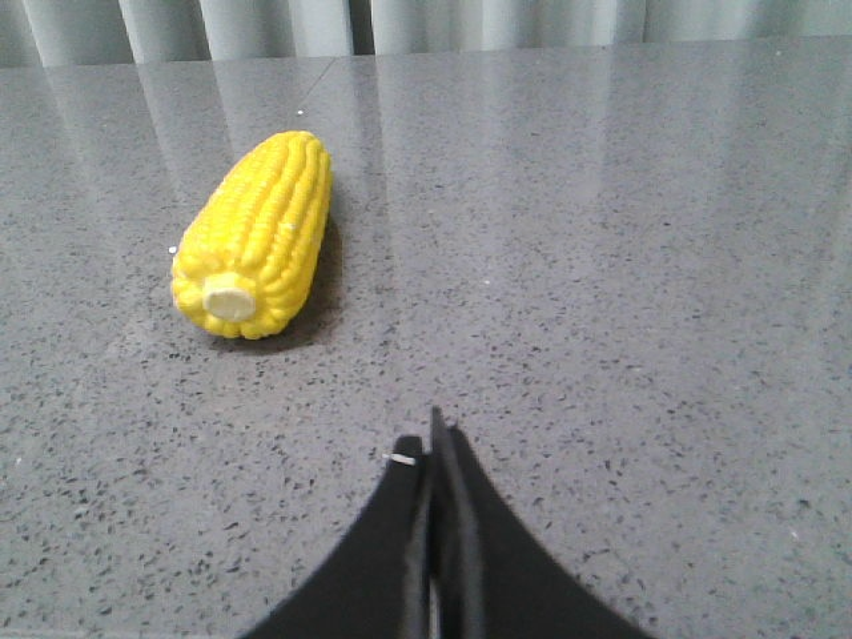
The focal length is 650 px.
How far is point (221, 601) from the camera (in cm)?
16.3
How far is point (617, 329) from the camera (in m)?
0.251
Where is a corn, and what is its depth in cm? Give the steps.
Pixel: (244, 265)
Edges: (198, 215), (318, 249)
Apparent span = sqrt((318 - 198)^2 + (249 - 215)^2) = 125 px
Actual span: about 4.8 cm
Depth = focal length * actual span / apparent span = 650 * 4.8 / 125 = 25.0 cm
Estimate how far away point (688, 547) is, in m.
0.169
